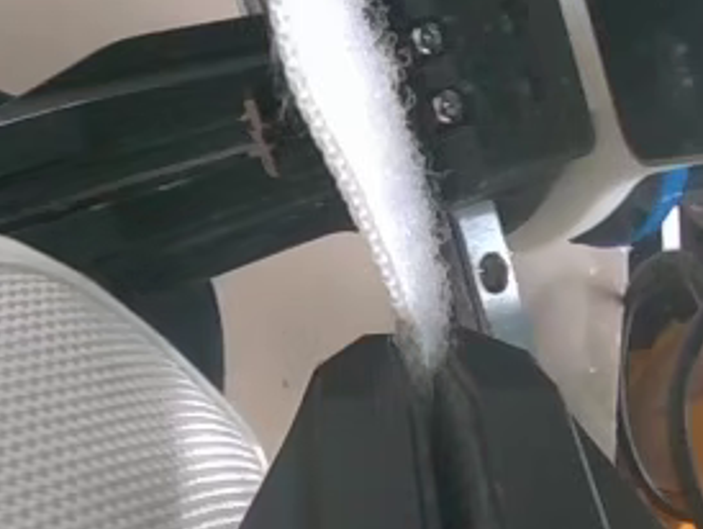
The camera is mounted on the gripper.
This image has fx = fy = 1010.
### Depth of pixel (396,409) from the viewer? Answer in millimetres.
It's about 76 millimetres away.

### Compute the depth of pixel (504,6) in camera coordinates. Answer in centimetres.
Close to 13.9 centimetres.

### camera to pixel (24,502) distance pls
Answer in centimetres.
It's 8.8 centimetres away.

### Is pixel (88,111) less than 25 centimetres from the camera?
yes

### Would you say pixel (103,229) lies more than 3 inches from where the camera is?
yes

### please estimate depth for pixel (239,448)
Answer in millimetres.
I'd estimate 114 millimetres.

